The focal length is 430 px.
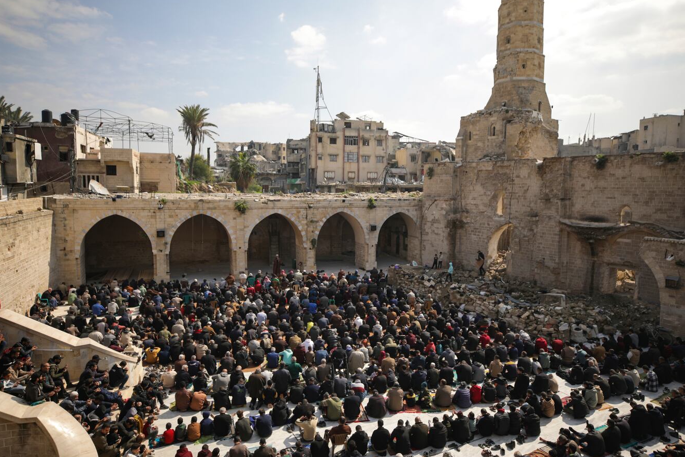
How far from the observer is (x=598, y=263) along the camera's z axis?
18.1 metres

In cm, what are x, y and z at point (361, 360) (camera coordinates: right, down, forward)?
(50, 343, 1131)

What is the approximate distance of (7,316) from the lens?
10248mm

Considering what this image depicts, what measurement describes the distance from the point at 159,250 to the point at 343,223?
12690mm

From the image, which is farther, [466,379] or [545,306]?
[545,306]

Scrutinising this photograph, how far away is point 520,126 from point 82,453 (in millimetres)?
24265

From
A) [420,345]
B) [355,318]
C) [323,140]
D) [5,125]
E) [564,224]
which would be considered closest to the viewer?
[420,345]

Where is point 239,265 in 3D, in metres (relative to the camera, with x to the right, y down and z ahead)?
(-5.44, 1.92, 22.95)

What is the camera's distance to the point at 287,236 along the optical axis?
2785 cm

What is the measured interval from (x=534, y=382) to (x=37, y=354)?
1185cm

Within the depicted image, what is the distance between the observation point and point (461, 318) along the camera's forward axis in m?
14.3

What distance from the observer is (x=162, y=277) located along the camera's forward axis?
2150 cm

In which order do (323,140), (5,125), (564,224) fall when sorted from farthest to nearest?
(323,140), (5,125), (564,224)

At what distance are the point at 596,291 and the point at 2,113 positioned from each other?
38643 mm

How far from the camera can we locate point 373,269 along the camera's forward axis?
24.8m

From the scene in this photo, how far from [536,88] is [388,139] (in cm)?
2180

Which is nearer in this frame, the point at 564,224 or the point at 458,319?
the point at 458,319

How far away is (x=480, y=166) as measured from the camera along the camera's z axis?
23.0 metres

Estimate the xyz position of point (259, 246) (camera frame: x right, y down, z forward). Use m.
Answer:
(-5.46, 1.16, 28.52)

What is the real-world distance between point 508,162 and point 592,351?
37.2 feet

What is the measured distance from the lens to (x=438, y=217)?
25.2 metres

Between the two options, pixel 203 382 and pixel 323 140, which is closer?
pixel 203 382

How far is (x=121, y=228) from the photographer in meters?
24.7
